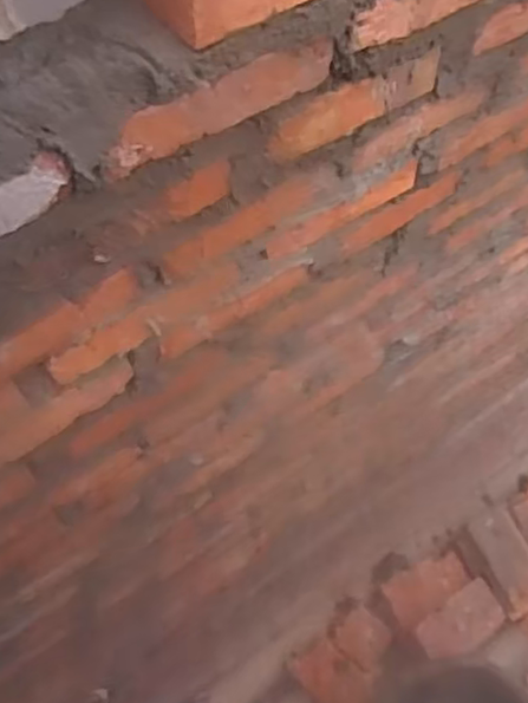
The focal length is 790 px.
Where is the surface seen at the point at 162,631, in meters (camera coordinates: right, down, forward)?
(-0.156, 0.436, 1.320)

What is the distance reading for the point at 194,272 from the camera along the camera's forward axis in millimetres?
554

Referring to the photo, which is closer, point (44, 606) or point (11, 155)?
point (11, 155)

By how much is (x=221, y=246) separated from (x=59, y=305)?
0.117 meters

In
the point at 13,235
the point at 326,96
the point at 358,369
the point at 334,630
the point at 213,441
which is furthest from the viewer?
the point at 334,630

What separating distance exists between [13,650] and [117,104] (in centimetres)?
70.5

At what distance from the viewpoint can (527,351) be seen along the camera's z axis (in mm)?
1394

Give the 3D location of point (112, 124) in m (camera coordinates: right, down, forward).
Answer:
(-0.078, -0.118, 0.408)

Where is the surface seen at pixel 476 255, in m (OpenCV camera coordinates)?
(0.242, -0.110, 0.873)

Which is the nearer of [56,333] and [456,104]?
[56,333]

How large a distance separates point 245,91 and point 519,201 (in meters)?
0.484

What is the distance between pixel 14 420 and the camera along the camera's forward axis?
1.904ft

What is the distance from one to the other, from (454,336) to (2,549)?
1.934 ft

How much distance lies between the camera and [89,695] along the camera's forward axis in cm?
128.1

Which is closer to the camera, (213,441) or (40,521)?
(40,521)

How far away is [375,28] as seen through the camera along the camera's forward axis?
464 mm

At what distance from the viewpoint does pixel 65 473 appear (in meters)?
0.679

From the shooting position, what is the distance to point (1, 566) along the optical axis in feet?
2.497

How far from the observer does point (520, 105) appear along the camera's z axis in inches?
25.88

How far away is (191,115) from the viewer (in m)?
0.431

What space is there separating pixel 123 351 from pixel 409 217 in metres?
0.277

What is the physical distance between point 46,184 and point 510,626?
1167 mm

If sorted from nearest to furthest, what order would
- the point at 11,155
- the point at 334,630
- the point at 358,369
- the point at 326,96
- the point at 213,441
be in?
the point at 11,155 < the point at 326,96 < the point at 213,441 < the point at 358,369 < the point at 334,630
